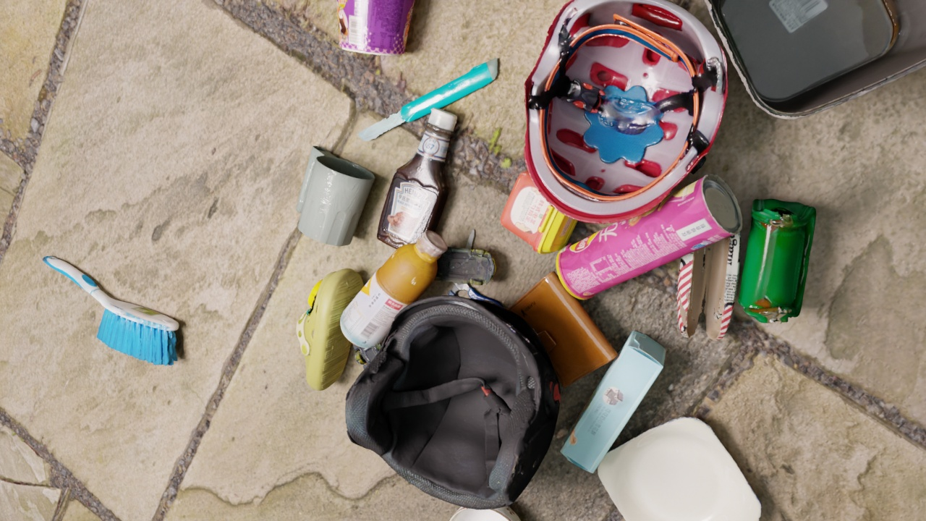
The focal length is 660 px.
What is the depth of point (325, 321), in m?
0.921
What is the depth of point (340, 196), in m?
0.893
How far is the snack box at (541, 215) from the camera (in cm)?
82.9
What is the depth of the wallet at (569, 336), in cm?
85.7
